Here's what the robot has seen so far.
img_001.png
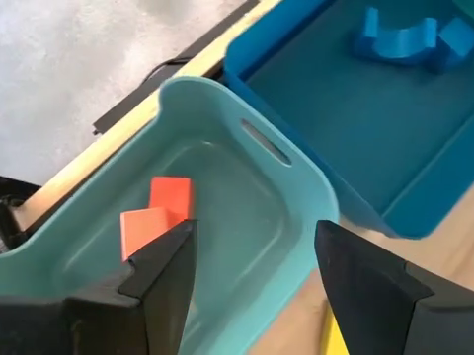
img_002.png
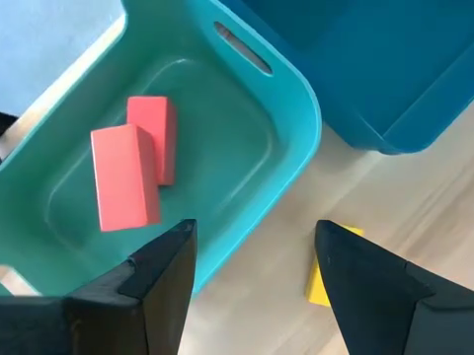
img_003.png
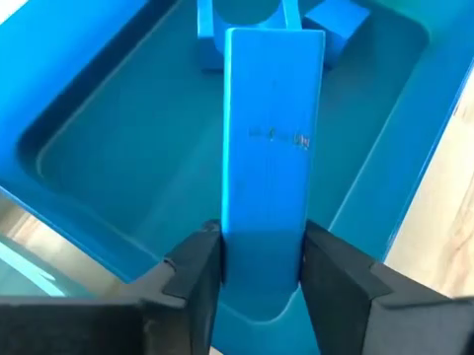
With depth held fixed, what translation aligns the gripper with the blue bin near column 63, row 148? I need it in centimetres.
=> 11.0 to the left; 0.9 up
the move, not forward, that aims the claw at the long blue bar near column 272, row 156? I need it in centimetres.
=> 0.1 to the right; 3.2 up
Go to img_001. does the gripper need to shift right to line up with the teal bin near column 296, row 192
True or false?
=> True
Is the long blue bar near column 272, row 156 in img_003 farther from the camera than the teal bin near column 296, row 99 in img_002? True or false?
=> False
